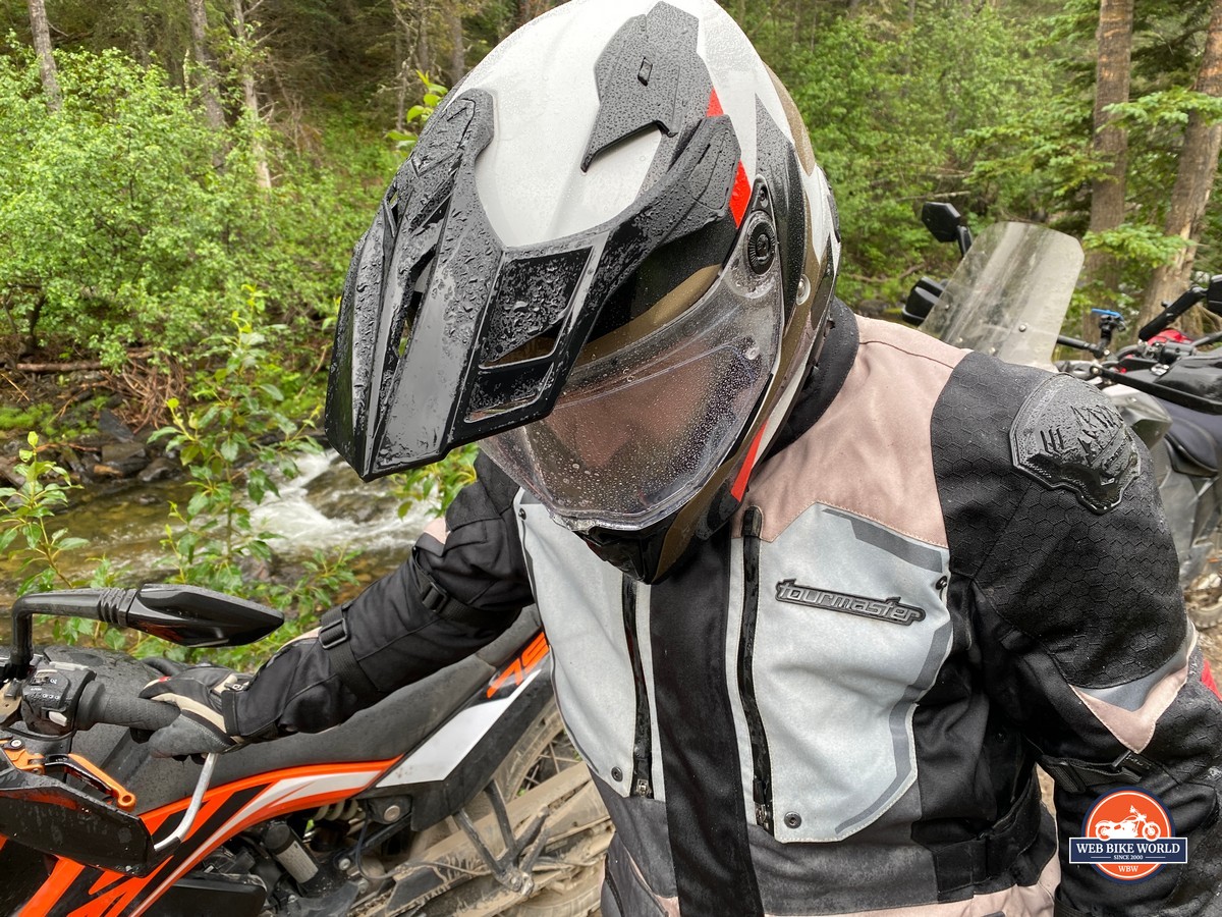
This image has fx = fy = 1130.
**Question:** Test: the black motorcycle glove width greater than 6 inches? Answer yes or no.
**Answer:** No

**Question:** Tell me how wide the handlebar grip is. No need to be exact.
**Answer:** Approximately 1 inch

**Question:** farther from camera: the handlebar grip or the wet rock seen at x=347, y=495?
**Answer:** The wet rock

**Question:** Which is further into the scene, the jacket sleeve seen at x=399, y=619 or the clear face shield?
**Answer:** The jacket sleeve

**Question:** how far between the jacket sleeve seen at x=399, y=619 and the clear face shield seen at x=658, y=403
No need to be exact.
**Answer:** Approximately 17 inches

